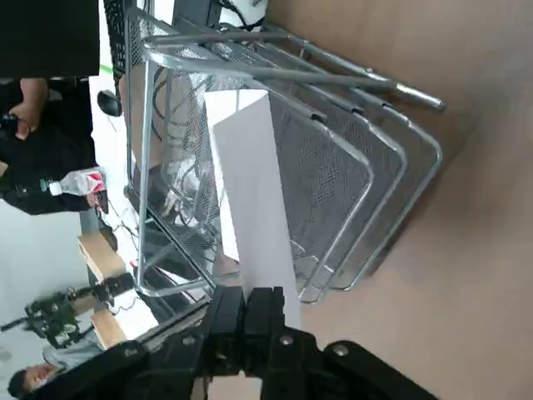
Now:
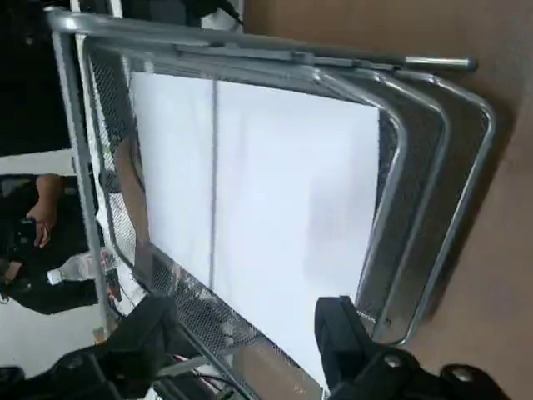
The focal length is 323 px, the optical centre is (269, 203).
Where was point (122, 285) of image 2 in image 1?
[111, 200]
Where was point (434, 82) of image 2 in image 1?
[407, 122]
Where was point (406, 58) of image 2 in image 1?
[397, 85]
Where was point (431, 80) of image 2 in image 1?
[405, 119]
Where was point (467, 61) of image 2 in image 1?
[439, 102]
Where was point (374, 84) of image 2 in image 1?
[362, 129]
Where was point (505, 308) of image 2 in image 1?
[420, 278]
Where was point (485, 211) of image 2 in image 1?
[424, 211]
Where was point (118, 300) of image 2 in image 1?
[105, 212]
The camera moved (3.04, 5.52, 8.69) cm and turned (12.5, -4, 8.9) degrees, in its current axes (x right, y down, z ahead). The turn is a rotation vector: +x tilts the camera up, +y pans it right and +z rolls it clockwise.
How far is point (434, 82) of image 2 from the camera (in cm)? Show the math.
In image 1: (407, 122)
Lens distortion: small
Without the rotation = (407, 122) rotated by (-12.5, 4, -8.9) degrees = (420, 171)
Parallax in y = 171 - 82 = 89 px
Pixels from centre = 171 - 203 = -32 px
Depth = (focal length * move down - pixels from centre * move ahead) / parallax = (323 * 5.52 - (-32) * 8.69) / 89 = (1782.96 - (-278.08)) / 89 = 2061.04 / 89 = 23.2 cm
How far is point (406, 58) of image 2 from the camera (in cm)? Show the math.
In image 1: (397, 85)
Lens distortion: small
Without the rotation = (397, 85) rotated by (-12.5, 4, -8.9) degrees = (401, 139)
Parallax in y = 139 - 58 = 81 px
Pixels from centre = 139 - 203 = -64 px
Depth = (focal length * move down - pixels from centre * move ahead) / parallax = (323 * 5.52 - (-64) * 8.69) / 81 = (1782.96 - (-556.16)) / 81 = 2339.12 / 81 = 28.9 cm
